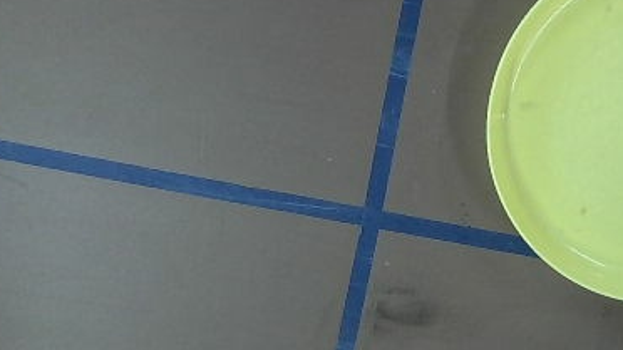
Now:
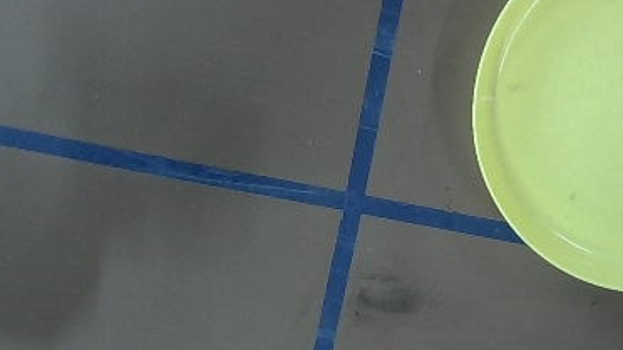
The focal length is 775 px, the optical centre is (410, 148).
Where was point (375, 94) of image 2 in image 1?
[392, 113]
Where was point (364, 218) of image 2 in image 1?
[381, 233]
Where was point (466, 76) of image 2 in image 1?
[479, 95]
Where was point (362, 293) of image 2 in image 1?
[380, 307]
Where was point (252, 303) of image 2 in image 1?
[272, 317]
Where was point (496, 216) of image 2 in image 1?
[510, 230]
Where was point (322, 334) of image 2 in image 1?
[341, 346]
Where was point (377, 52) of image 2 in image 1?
[394, 73]
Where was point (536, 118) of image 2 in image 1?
[547, 135]
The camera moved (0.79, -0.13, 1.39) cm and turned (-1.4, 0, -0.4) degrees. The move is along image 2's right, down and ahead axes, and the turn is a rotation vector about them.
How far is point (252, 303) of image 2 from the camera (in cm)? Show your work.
In image 1: (272, 317)
Lens distortion: small
Without the rotation = (272, 317) rotated by (1.4, 0, 0.4) degrees = (272, 296)
Parallax in x = 272 - 252 = 20 px
Pixels from centre = 272 - 410 = -138 px
Depth = (focal length * move right - pixels from centre * move ahead) / parallax = (775 * 0.79 - (-138) * 1.39) / 20 = (612.25 - (-191.82)) / 20 = 804.07 / 20 = 40.2 cm
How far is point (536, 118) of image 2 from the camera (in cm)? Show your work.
In image 1: (547, 135)
Lens distortion: small
Without the rotation = (547, 135) rotated by (1.4, 0, 0.4) degrees = (547, 117)
Parallax in x = 547 - 536 = 11 px
Pixels from centre = 547 - 410 = 137 px
Depth = (focal length * move right - pixels from centre * move ahead) / parallax = (775 * 0.79 - 137 * 1.39) / 11 = (612.25 - 190.43) / 11 = 421.82 / 11 = 38.3 cm
